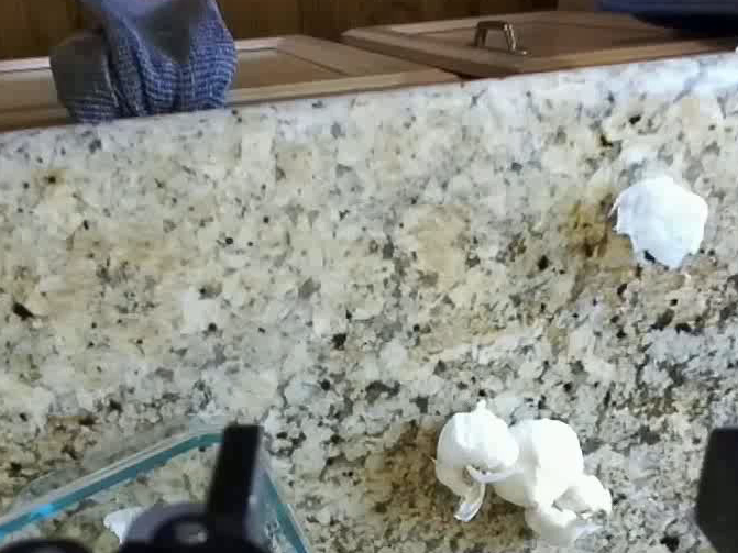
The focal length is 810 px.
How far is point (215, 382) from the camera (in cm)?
45.2
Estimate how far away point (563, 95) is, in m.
0.430
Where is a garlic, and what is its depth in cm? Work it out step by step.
Position in the image: (478, 451)
Edge pixels: (446, 485), (502, 420)
Apparent size = √((502 − 446)² + (485 − 420)²) = 86 px
True size ≈ 5.2 cm
Distance = focal length × true size ÷ apparent size = 810 × 5.2 ÷ 86 = 49.0 cm
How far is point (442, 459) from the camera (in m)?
0.486
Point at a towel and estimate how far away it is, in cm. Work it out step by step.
Position in the image: (151, 66)
Edge pixels: (51, 57), (235, 57)
Apparent size = 235 − 51 = 184 px
True size ≈ 11.6 cm
Distance = focal length × true size ÷ apparent size = 810 × 11.6 ÷ 184 = 51.1 cm
